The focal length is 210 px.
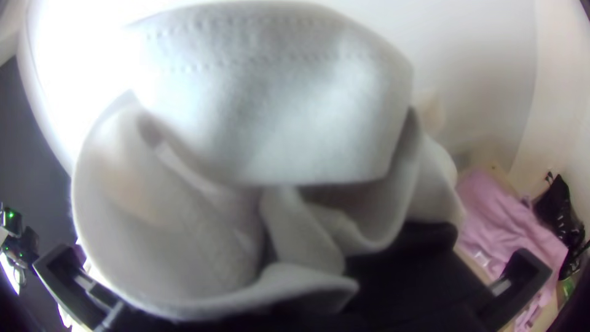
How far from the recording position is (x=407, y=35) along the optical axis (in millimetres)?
303

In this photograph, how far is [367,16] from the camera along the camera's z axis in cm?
29.5

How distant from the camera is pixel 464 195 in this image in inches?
10.42

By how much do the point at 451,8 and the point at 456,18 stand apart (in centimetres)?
2.4

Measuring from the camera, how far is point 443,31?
0.285 m

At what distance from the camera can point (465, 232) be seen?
8.81 inches

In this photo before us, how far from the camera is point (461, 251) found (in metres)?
0.214

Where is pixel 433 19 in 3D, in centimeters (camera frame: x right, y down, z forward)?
(25.2, -22.2, 27.6)

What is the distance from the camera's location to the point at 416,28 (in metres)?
0.293

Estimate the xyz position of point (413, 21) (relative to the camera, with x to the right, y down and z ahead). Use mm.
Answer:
(208, -211, 286)

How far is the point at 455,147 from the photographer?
43.3 cm

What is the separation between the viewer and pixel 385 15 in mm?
289

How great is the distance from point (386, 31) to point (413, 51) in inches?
2.59

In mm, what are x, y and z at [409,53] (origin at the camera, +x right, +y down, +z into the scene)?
(207, -159, 322)
